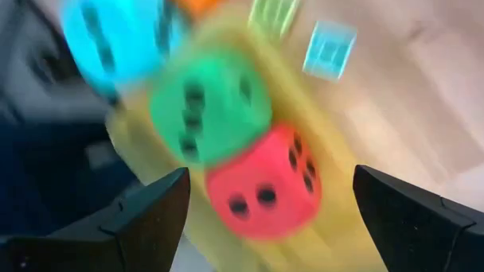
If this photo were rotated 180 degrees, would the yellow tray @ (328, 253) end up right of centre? no
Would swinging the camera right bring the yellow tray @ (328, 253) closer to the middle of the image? yes
